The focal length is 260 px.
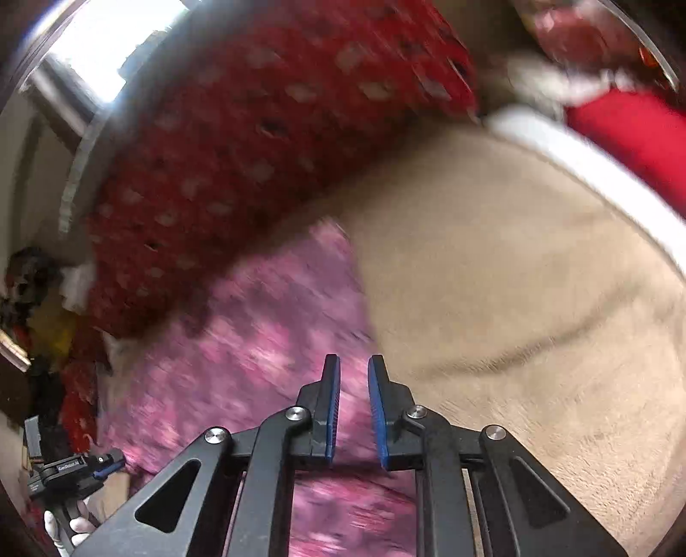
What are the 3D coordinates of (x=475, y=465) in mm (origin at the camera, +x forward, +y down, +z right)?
(61, 55, 40)

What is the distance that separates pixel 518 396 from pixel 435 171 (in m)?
0.201

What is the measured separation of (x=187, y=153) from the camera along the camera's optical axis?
27.6 cm

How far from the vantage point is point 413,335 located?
0.478 ft

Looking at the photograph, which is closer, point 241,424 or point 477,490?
point 477,490

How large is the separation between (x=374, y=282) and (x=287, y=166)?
23.3 centimetres

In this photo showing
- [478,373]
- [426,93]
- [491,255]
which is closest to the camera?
[478,373]

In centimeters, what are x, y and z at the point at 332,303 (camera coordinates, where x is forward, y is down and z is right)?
(17.5, 0.9, -0.9)

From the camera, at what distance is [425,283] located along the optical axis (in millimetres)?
160

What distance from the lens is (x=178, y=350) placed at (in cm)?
26.9

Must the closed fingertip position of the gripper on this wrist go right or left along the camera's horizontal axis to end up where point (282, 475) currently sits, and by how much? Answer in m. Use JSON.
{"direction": "left", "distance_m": 0.017}

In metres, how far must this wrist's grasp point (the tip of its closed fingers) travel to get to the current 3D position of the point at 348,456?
0.050

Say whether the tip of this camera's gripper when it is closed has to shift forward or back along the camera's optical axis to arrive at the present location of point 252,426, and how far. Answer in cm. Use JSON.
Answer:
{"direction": "forward", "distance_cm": 2.2}

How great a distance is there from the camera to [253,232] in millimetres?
389

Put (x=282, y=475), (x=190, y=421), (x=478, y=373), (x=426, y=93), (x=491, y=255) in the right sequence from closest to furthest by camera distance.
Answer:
(x=282, y=475) → (x=478, y=373) → (x=491, y=255) → (x=190, y=421) → (x=426, y=93)

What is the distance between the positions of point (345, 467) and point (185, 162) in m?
0.391

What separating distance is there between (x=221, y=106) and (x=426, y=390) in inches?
14.41

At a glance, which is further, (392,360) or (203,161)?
(203,161)

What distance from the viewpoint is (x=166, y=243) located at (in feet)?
1.215

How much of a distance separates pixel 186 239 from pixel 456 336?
421mm

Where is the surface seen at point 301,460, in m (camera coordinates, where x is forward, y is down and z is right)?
(0.066, 0.051, -0.013)

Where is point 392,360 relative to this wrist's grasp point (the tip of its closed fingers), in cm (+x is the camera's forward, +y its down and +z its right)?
(1.5, 0.3, 2.5)

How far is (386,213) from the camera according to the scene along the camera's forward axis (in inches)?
8.71

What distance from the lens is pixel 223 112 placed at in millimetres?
250

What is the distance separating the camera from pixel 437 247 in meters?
0.169

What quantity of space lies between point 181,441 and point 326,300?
0.197 meters

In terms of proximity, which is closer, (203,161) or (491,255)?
(491,255)
